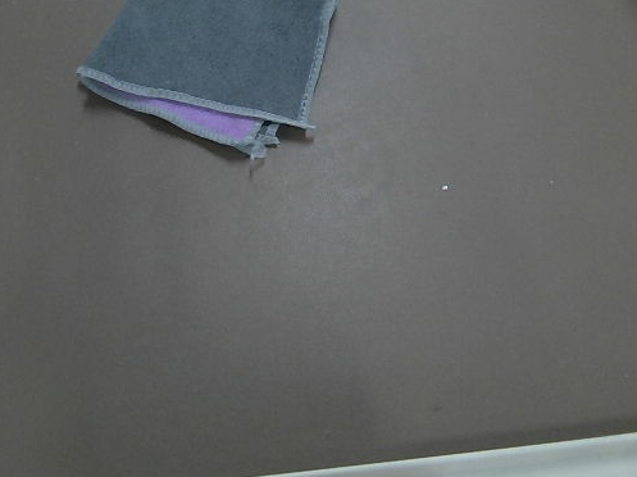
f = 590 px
**Question:** What's the distance to the spot at (74, 419) from the camera position, in metres?
**Answer:** 0.275

**Question:** Please tell me whether the spot at (541, 130) or the spot at (509, 405) is farther from the camera.
**Answer:** spot at (541, 130)

**Question:** Where along the depth axis is the spot at (137, 31), counting from the camera, in metres?
**Answer:** 0.354

